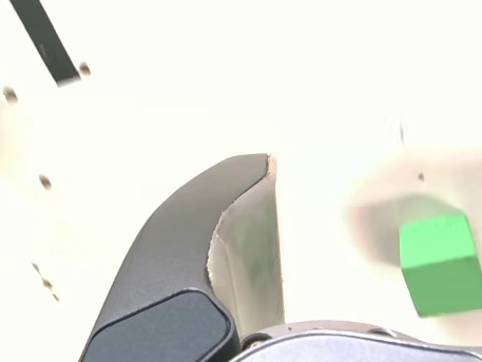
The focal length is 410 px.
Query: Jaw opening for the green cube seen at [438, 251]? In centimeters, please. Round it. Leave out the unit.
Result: 4
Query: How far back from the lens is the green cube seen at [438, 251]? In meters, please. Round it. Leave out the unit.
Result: 0.23
